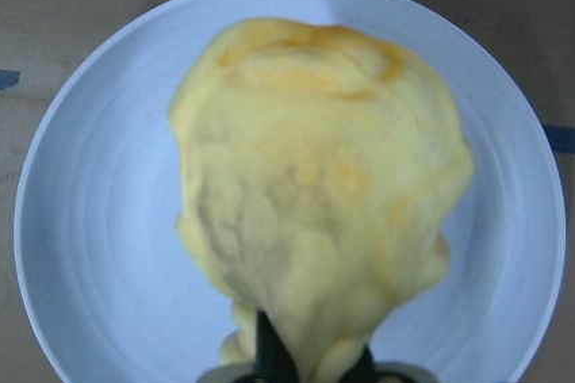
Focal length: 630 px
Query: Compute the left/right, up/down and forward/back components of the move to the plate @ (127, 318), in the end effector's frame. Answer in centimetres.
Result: left 6.5 cm; down 3.6 cm; forward 8.9 cm
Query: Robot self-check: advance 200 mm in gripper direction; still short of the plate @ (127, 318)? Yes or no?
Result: no
